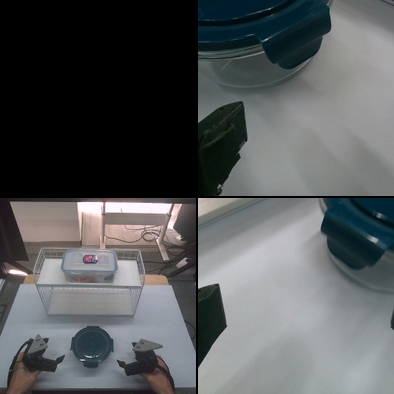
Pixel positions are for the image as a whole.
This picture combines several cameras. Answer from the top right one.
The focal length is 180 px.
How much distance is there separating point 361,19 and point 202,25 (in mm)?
174

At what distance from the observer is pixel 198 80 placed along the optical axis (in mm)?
181

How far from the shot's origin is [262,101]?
0.16m

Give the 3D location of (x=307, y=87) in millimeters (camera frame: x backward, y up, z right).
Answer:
(-163, 9, 11)

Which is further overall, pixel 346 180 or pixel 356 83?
pixel 356 83

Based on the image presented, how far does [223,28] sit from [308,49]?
54mm

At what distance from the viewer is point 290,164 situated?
0.420 ft

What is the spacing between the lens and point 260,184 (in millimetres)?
123

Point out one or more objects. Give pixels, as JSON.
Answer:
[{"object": "bowl", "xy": [241, 69]}]

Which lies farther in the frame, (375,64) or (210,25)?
(375,64)

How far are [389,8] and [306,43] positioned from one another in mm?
175

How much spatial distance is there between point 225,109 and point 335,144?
0.09m

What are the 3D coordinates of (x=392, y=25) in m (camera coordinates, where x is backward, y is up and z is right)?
(-0.199, 0.086, 0.114)

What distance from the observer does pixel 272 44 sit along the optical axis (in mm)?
100

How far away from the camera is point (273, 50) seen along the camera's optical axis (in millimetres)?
102

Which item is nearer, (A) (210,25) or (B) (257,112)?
(A) (210,25)

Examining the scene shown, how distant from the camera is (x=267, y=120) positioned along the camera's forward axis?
0.490ft

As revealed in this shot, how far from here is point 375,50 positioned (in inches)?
7.06
